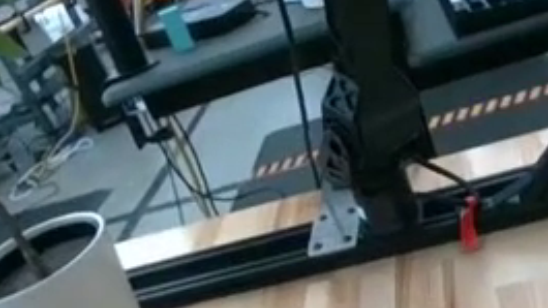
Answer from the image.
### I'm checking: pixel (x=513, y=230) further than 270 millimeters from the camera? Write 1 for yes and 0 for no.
1

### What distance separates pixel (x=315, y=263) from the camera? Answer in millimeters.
656 millimeters

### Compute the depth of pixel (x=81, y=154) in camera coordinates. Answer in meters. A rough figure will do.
4.27 meters

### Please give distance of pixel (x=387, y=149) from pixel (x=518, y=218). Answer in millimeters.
144 millimeters

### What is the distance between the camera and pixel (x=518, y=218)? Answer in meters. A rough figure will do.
0.60 meters

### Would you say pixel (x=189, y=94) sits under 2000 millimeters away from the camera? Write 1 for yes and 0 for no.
1

